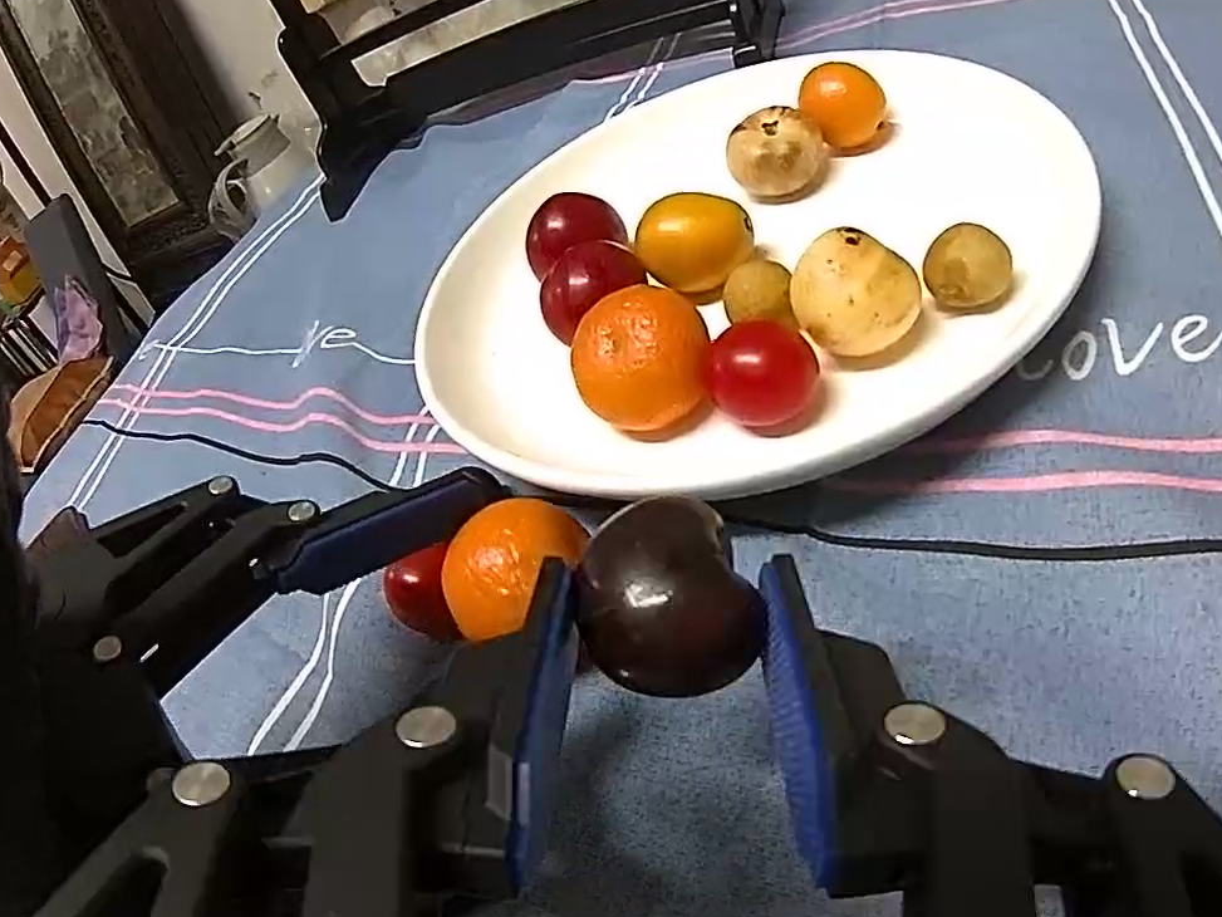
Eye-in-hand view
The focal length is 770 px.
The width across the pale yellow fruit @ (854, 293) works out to 0.038 metres.
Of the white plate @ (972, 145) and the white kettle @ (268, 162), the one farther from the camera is the white kettle.
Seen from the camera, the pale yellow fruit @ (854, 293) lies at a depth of 0.213 metres.
